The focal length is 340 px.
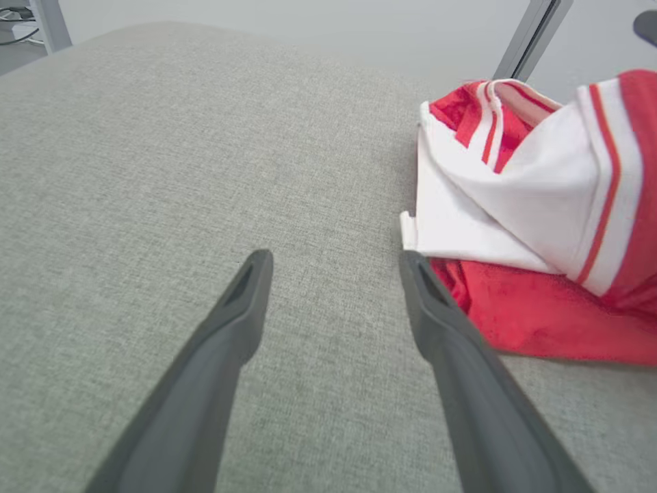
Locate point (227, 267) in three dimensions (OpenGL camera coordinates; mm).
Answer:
(-48, -10, -162)

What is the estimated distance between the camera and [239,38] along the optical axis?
1.230 ft

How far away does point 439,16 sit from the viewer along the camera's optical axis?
22.21 inches

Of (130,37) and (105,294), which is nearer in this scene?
(105,294)

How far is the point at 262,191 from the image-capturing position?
0.643 feet

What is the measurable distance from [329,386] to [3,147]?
23.8cm

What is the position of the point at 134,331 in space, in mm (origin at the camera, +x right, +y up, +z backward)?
(-80, -35, -141)

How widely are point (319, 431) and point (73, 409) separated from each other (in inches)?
3.56

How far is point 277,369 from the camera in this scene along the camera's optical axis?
0.138m

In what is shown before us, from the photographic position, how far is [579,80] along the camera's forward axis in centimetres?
57.6

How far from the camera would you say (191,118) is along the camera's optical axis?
0.777ft

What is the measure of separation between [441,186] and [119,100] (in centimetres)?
23.6

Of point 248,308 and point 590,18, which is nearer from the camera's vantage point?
point 248,308

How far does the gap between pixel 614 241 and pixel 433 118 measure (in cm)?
12.0

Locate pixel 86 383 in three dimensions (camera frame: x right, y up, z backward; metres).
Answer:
(-0.092, -0.052, -0.130)

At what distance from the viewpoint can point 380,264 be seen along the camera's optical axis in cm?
17.3

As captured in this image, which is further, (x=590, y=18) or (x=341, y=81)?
(x=590, y=18)

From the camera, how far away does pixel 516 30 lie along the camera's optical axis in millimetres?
545

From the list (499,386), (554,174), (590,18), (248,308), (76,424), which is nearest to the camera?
(499,386)

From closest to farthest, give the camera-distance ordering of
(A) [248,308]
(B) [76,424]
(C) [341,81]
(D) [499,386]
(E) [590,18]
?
(D) [499,386] < (A) [248,308] < (B) [76,424] < (C) [341,81] < (E) [590,18]

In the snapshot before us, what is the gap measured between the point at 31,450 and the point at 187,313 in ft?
0.220

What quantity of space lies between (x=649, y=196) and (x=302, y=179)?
17.1 centimetres

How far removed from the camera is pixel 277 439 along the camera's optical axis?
125 mm
